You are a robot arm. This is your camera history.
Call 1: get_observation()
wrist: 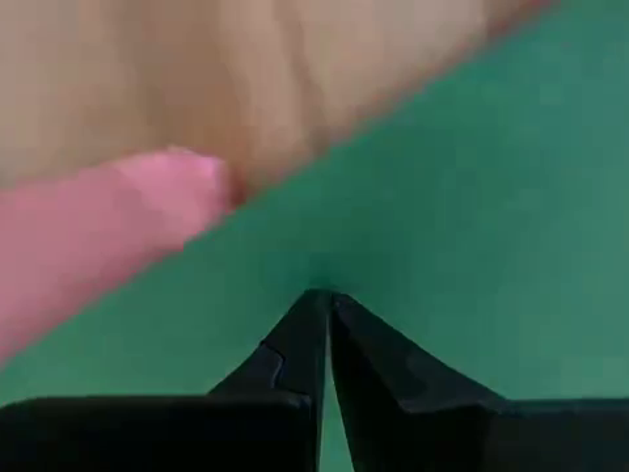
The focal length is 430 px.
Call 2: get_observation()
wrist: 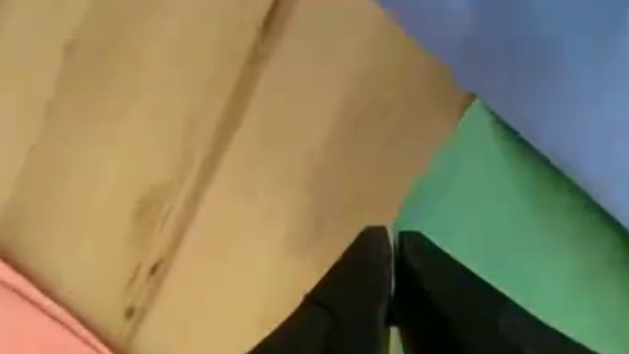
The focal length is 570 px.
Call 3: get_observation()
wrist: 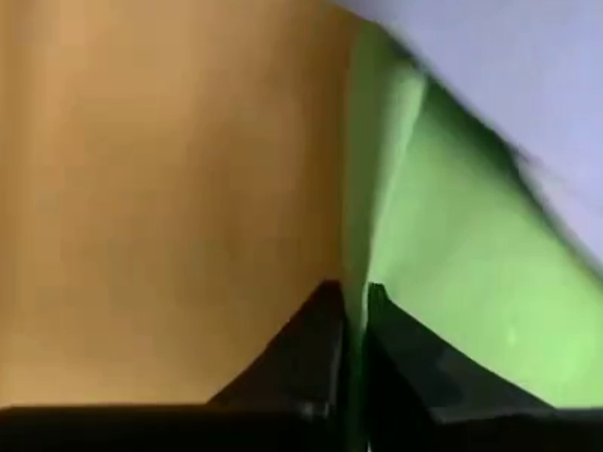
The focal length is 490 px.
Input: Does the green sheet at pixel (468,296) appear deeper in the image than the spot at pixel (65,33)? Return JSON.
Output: {"answer": true}
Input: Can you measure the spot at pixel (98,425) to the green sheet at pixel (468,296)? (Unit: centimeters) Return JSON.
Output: {"answer_cm": 11.9}
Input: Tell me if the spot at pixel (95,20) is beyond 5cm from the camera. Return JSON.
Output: {"answer": true}
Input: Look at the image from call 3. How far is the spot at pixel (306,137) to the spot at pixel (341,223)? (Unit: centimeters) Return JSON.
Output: {"answer_cm": 2.4}
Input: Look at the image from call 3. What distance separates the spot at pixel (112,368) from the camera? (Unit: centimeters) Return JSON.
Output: {"answer_cm": 11.6}
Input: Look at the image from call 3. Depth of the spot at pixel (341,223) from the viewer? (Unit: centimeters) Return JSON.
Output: {"answer_cm": 12.6}
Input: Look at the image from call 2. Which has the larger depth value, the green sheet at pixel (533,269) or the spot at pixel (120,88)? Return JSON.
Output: {"answer": "spot at pixel (120,88)"}
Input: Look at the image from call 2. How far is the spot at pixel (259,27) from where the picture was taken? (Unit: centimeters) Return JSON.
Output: {"answer_cm": 21.9}
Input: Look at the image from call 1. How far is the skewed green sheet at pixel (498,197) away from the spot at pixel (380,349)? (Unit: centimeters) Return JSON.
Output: {"answer_cm": 4.8}
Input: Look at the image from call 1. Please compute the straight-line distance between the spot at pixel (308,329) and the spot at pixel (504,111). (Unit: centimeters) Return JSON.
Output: {"answer_cm": 6.2}
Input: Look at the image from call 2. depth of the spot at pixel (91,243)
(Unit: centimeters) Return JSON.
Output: {"answer_cm": 24.2}
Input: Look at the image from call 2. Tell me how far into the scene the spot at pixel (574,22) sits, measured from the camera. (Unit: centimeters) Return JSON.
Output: {"answer_cm": 17.0}
